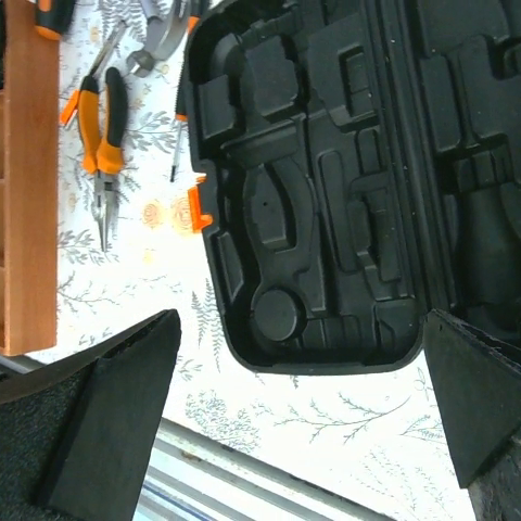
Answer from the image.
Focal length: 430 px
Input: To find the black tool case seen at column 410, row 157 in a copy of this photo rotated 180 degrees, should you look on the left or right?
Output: left
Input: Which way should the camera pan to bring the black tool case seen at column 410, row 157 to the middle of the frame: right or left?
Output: right
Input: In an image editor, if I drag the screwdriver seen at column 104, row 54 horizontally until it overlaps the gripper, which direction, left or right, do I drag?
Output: right
